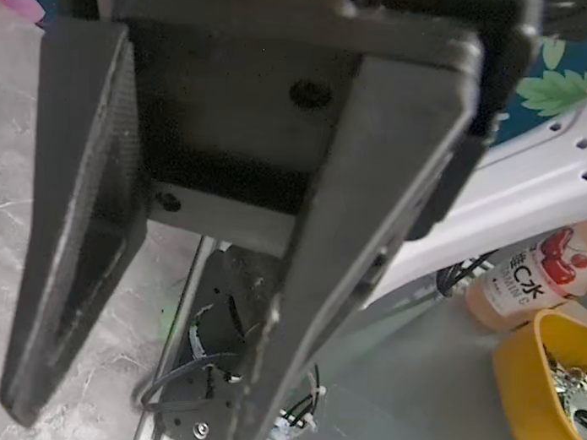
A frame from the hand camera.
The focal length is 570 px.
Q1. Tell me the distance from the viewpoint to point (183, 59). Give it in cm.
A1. Roughly 12.8 centimeters from the viewpoint.

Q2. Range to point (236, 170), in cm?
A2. 15.2 centimeters, roughly.

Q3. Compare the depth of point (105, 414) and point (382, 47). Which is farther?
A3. Point (105, 414) is further.

